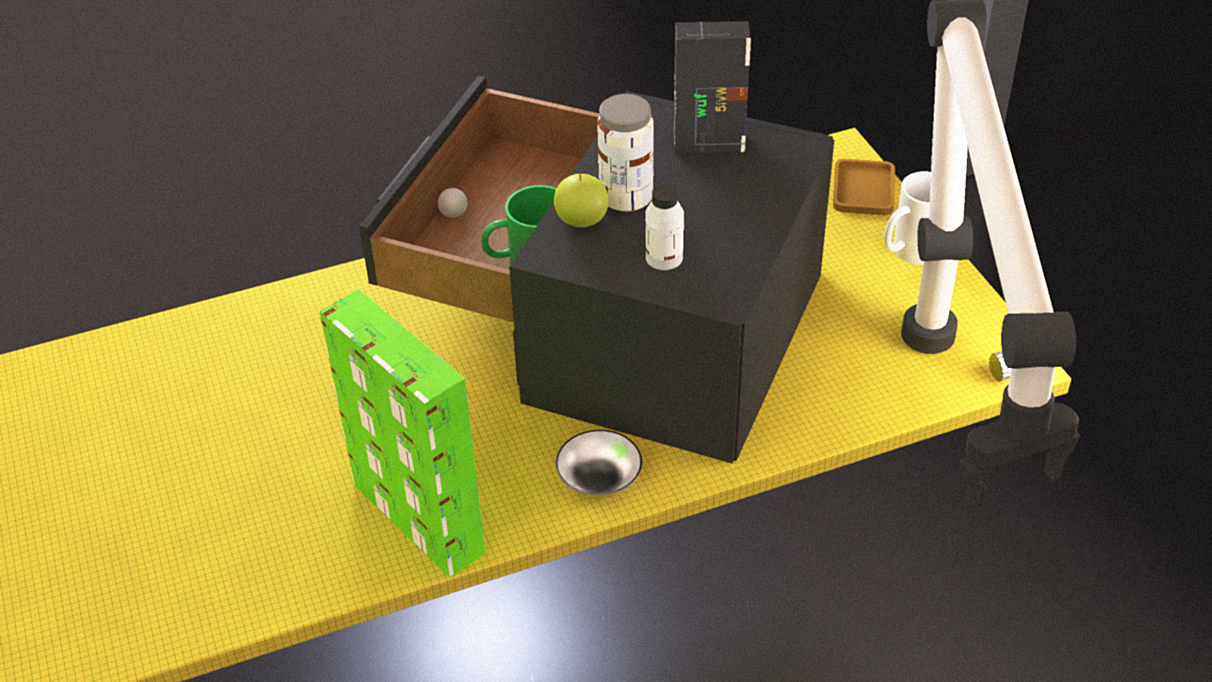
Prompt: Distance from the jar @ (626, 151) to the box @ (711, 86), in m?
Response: 0.16

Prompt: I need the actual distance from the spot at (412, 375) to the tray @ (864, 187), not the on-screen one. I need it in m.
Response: 0.94

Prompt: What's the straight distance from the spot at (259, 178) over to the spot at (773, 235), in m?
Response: 1.96

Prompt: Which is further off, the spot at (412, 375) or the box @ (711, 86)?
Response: box @ (711, 86)

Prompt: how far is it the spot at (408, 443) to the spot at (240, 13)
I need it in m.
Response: 2.64

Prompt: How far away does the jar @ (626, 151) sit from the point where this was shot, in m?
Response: 1.88

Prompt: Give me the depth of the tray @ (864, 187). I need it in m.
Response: 2.35

